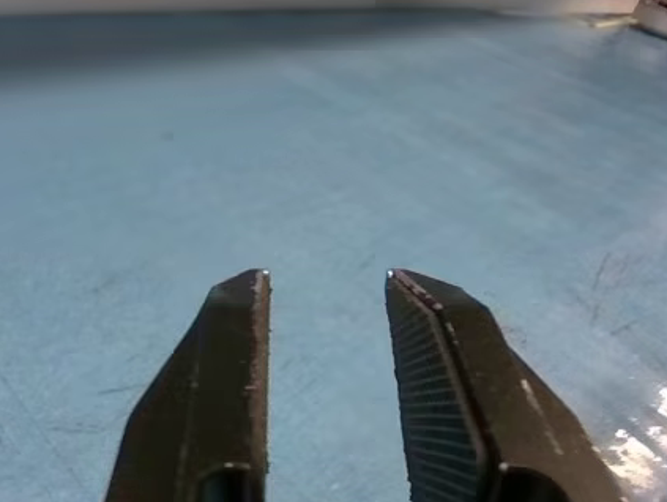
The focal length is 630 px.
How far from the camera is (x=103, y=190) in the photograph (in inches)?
11.08

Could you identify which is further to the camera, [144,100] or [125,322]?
[144,100]

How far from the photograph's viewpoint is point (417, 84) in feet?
1.649

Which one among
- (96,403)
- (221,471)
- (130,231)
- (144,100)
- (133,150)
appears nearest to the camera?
(221,471)

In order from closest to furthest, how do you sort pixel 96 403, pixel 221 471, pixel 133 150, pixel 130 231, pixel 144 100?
pixel 221 471, pixel 96 403, pixel 130 231, pixel 133 150, pixel 144 100

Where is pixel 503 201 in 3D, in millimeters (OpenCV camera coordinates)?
(97, -28, 364)

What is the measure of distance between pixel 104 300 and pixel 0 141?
13.6 cm

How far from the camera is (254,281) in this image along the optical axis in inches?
3.61

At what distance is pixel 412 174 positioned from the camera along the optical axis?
1.206 ft

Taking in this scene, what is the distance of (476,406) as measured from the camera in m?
0.069

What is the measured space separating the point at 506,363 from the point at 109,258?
200mm

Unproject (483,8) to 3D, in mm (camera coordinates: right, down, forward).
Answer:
(190, -308, 798)

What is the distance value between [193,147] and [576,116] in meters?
0.335

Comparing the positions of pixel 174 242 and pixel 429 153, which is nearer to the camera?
pixel 174 242

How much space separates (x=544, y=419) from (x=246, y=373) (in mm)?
33

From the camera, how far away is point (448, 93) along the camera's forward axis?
19.67 inches

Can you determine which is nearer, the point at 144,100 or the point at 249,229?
the point at 249,229

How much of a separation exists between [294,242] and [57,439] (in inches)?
5.46

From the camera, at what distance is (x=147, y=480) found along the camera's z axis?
0.060 metres

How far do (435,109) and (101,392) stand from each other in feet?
1.131

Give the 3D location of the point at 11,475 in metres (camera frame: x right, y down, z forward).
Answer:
(-0.086, 0.061, 0.160)

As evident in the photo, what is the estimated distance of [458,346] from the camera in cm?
7.7

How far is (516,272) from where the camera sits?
0.997 feet
